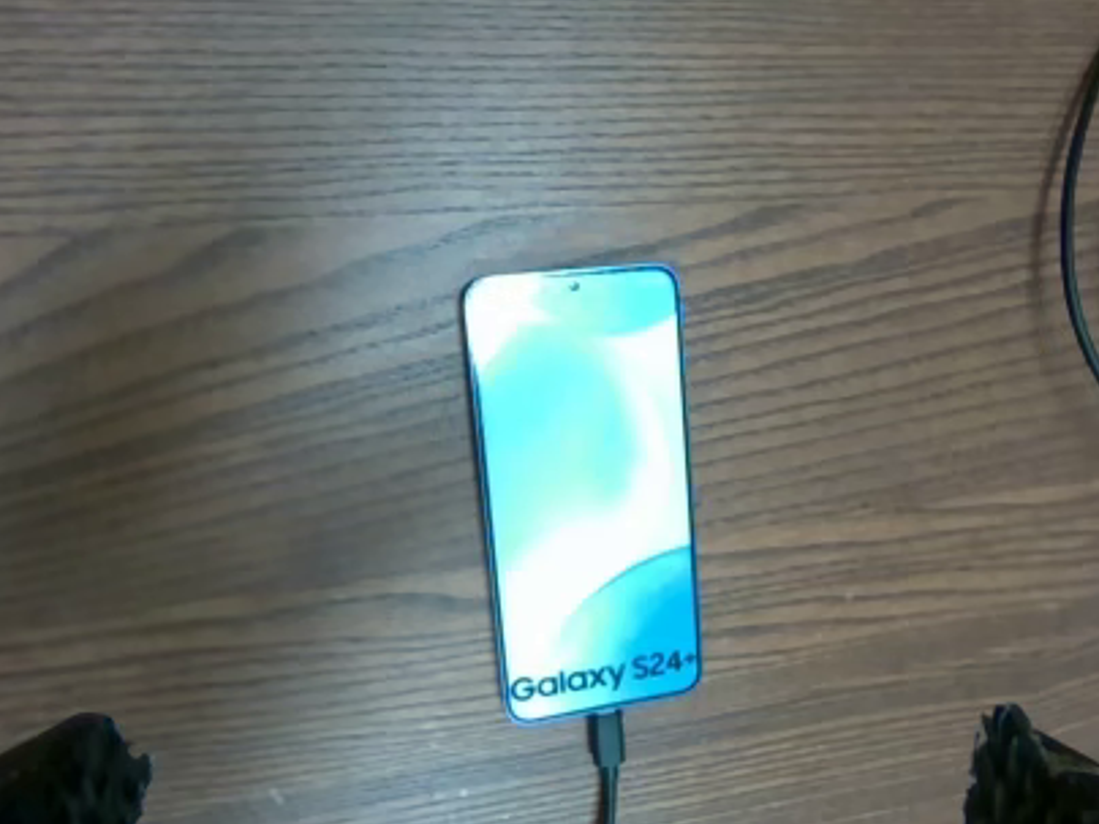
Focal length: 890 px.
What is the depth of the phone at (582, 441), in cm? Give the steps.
Actual size ≈ 15.7 cm
Endpoints: (568, 272), (605, 708)
Size in the image = √((605 - 568)² + (708 - 272)²) = 438 px
Depth = focal length · actual size / size in the image = 890 · 15.7 / 438 = 31.9 cm
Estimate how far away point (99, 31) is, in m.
0.260
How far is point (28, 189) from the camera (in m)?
0.261
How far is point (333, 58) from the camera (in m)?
0.277
